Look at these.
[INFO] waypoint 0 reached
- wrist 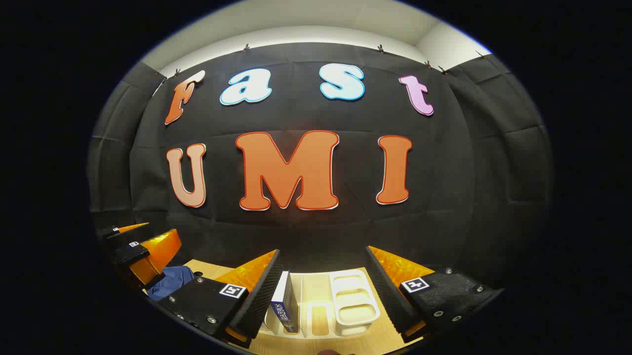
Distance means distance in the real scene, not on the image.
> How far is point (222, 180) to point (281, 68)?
23.2 in or so.
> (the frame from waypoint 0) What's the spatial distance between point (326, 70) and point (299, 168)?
Estimated: 19.8 in.
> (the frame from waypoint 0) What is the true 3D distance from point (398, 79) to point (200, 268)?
roughly 58.2 in
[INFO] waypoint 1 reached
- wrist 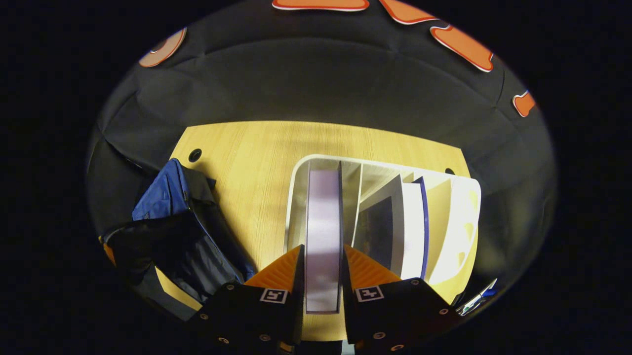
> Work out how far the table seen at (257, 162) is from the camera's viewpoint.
15.4 in.
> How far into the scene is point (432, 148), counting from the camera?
It's 16.9 in away.
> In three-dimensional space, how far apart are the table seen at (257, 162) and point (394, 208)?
13.9 in or so.
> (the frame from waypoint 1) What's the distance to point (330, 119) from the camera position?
Maybe 16.2 in.
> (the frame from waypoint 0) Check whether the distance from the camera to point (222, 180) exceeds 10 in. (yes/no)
yes
